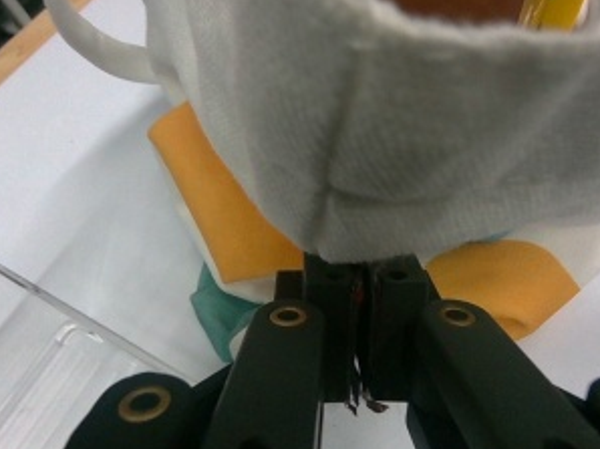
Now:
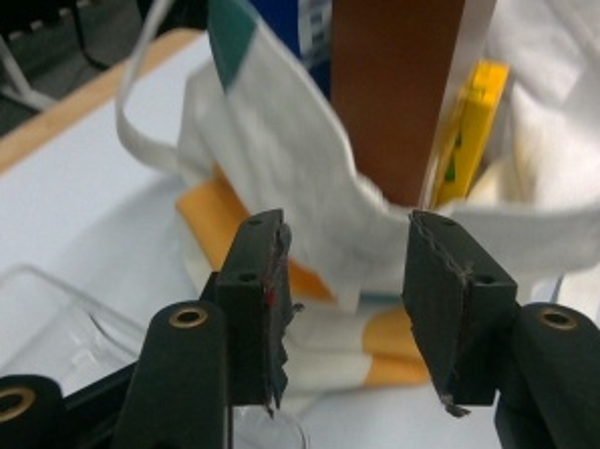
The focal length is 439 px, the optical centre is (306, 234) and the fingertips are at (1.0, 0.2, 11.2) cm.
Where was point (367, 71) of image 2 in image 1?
out of view
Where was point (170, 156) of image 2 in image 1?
[142, 59]
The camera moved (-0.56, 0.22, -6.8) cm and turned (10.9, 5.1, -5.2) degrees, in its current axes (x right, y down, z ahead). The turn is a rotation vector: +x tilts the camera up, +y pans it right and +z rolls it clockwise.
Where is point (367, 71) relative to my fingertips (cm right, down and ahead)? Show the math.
Match in image 1: out of view, so can't triangulate
Depth ≈ 17.2 cm
Right of the camera = (x − centre x) × depth ÷ focal length = (367 − 306) × 17.2 ÷ 439 = 2.4 cm
Down from the camera = (y − centre y) × depth ÷ focal length = (71 − 234) × 17.2 ÷ 439 = -6.4 cm
Offset = (right, down, depth) − fingertips = (2.4, -6.4, 17.2) − (1.0, 0.2, 11.2) = (1.4, -6.6, 6.0) cm
Would the fingertips close on that exact spot? no
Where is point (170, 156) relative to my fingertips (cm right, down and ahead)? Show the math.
Match in image 1: (142, 59)
Lens distortion: small
Without the rotation = (142, 59) rotated by (-10.9, -5.1, 5.2) degrees = (120, 130)
Shift in x = 120 − 170 = -50 px
Pixels from centre = 120 − 306 = -186 px
Depth = (focal length × move right − pixels from centre × move ahead) ÷ shift = (439 × (-0.56) − (-186) × (-6.8)) ÷ (-50) = (-245.84 − 1264.8) ÷ (-50) = -1510.64 ÷ (-50) = 30.2 cm
Right of the camera = (x − centre x) × depth ÷ focal length = (170 − 306) × 30.2 ÷ 439 = -9.4 cm
Down from the camera = (y − centre y) × depth ÷ focal length = (156 − 234) × 30.2 ÷ 439 = -5.4 cm
Offset = (right, down, depth) − fingertips = (-9.4, -5.4, 30.2) − (1.0, 0.2, 11.2) = (-10.4, -5.6, 19.0) cm
Would the fingertips close on that exact spot? no
